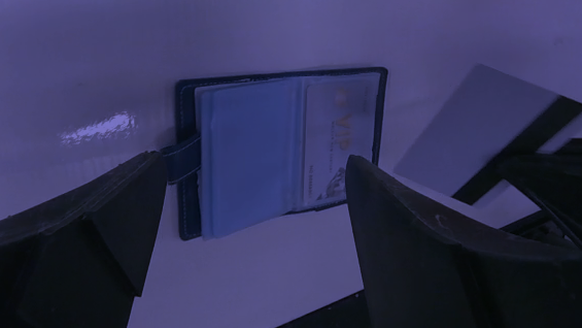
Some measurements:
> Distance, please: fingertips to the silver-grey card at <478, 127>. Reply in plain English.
The distance from the fingertips to the silver-grey card at <478, 127> is 11.9 cm.
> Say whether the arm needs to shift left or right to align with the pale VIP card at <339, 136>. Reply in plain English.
In the photo, the pale VIP card at <339, 136> is found to the right of the gripper.
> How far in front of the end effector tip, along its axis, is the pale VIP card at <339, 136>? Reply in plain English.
The approach-axis offset between the TCP and the pale VIP card at <339, 136> is 9.0 cm.
